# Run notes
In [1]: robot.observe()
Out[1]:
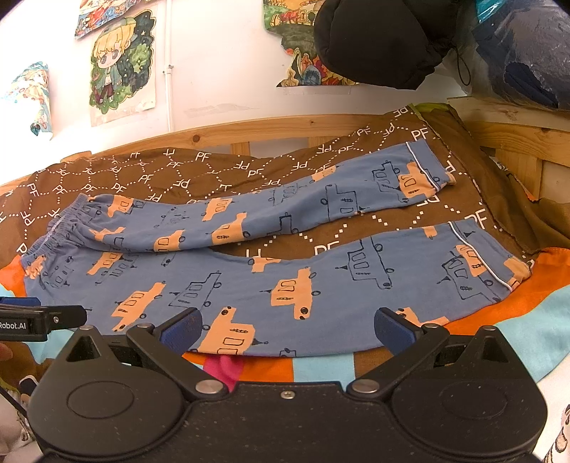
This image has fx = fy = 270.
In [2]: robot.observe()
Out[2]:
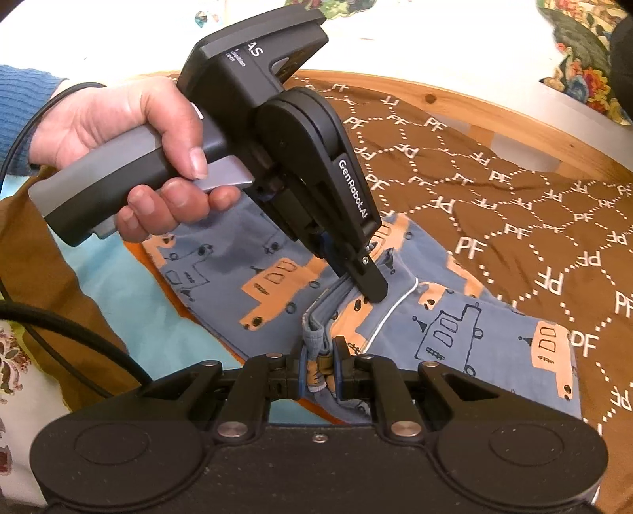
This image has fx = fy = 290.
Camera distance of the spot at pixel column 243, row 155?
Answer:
Somewhere near 14.8 centimetres.
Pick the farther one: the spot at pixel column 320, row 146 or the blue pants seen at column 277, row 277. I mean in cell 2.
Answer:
The blue pants seen at column 277, row 277, it's more distant.
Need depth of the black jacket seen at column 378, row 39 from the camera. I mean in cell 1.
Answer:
That's 32.2 centimetres.
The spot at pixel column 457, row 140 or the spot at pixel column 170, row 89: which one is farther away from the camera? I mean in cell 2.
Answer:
The spot at pixel column 457, row 140 is the more distant one.
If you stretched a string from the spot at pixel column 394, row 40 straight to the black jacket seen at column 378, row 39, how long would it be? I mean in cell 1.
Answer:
My estimate is 2.7 centimetres.
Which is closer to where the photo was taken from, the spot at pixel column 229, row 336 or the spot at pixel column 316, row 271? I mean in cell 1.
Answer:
The spot at pixel column 229, row 336, it seems.
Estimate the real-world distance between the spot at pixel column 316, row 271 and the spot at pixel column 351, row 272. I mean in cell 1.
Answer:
Best guess: 4.0 centimetres.
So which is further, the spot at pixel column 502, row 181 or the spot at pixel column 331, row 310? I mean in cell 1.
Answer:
The spot at pixel column 502, row 181, I'd say.
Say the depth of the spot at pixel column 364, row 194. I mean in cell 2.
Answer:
Somewhere near 14.6 centimetres.
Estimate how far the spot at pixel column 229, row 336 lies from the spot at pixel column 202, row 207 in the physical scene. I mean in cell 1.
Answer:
~29.1 centimetres
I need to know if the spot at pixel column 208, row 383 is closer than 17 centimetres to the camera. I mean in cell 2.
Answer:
yes
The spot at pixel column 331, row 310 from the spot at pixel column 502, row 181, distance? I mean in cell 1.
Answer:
33.5 centimetres or so.
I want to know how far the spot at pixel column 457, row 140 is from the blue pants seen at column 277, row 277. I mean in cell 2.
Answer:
Around 41.6 centimetres.
